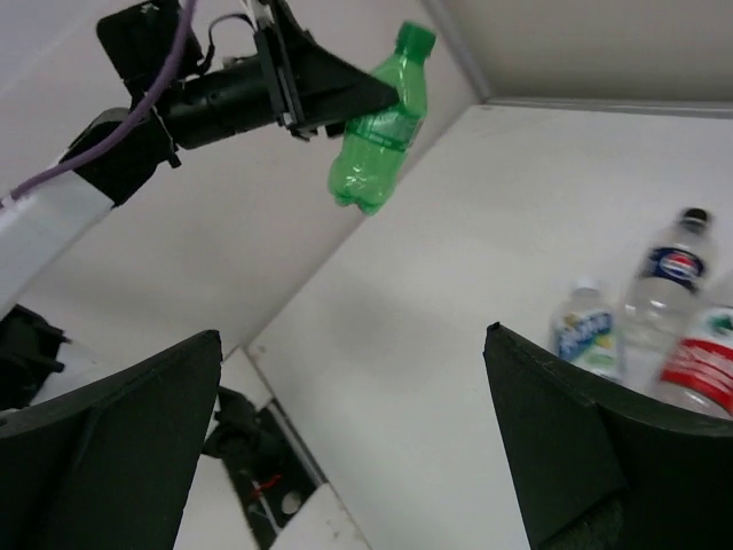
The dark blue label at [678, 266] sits forty-three centimetres from the gripper's fingertips.
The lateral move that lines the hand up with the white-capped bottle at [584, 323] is twenty-two centimetres to the right.
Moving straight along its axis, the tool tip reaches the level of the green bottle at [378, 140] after twenty-four centimetres.
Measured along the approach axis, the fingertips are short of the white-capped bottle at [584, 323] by seventeen centimetres.
